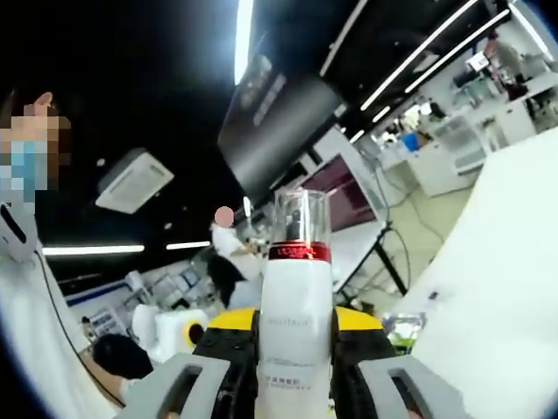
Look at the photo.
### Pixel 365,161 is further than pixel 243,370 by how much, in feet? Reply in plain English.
It's 11.2 feet farther away.

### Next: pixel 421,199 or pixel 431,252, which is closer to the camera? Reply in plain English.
Pixel 431,252 sits closer.

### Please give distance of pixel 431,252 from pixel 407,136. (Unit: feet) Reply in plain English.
It comes to 5.8 feet.

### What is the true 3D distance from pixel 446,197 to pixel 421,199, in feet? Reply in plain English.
About 2.1 feet apart.

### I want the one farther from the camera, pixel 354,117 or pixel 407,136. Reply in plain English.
Pixel 354,117, it's more distant.

